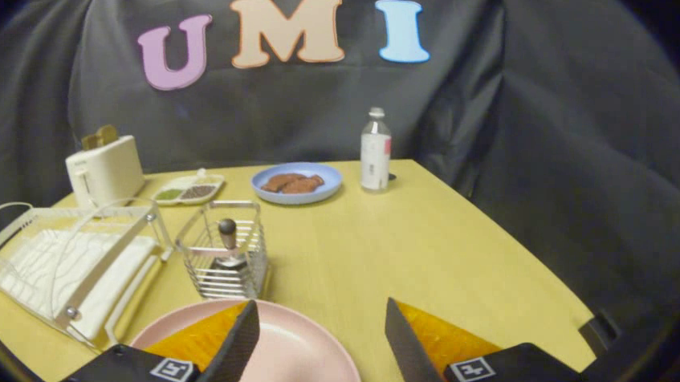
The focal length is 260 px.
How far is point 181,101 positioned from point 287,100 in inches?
14.10

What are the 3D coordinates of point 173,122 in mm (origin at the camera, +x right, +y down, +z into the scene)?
(-555, -276, 732)

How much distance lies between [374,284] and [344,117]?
2.115ft

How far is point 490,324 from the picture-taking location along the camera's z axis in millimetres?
240

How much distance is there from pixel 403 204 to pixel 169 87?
828 millimetres

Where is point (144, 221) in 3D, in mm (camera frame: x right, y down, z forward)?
(-272, 44, 290)

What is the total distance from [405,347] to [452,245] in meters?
0.33

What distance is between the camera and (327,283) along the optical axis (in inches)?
12.76

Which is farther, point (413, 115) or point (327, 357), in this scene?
point (413, 115)

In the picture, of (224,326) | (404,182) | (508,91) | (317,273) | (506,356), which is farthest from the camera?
(508,91)

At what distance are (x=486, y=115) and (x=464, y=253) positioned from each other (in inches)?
28.25

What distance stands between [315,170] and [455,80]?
64.0 centimetres

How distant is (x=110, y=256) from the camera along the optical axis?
0.20 meters

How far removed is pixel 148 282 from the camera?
0.28 metres

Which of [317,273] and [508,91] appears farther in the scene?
[508,91]

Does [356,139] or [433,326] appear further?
[356,139]

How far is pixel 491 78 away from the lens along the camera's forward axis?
79.4 cm

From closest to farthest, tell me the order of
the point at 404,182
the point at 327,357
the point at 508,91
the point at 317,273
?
the point at 327,357
the point at 317,273
the point at 404,182
the point at 508,91

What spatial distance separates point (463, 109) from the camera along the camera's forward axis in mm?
844

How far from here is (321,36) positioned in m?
0.69

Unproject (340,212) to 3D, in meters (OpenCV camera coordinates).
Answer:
(0.000, 0.046, 0.501)

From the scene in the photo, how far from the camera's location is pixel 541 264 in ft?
1.05

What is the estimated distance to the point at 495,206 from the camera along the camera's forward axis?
2.933 ft
